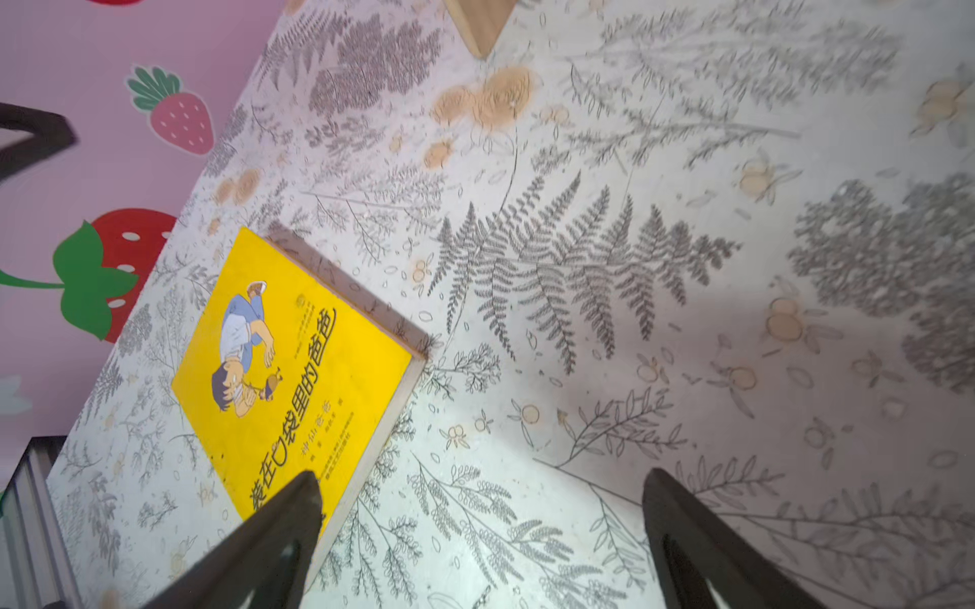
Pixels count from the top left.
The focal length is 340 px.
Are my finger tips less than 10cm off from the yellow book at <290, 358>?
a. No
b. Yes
a.
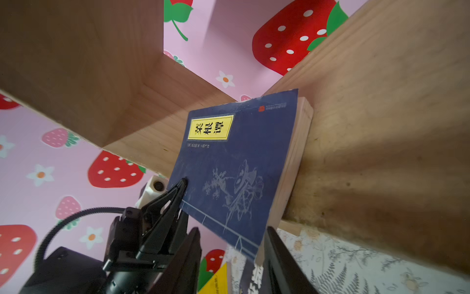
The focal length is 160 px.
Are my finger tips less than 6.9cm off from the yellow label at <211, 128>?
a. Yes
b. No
b.
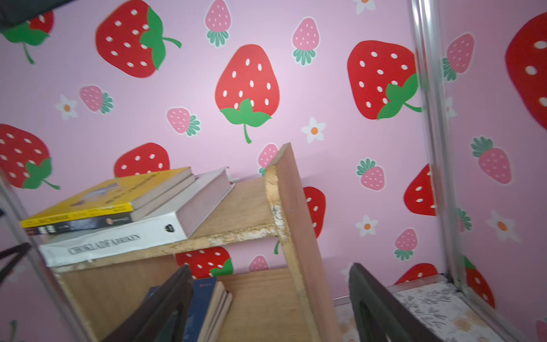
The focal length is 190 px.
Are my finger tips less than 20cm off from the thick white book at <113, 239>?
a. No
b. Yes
a.
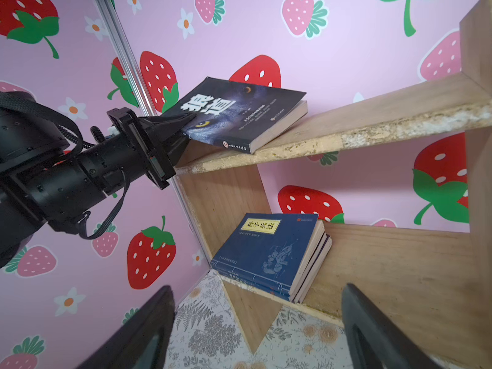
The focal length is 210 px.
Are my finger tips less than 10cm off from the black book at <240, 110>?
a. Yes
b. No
b.
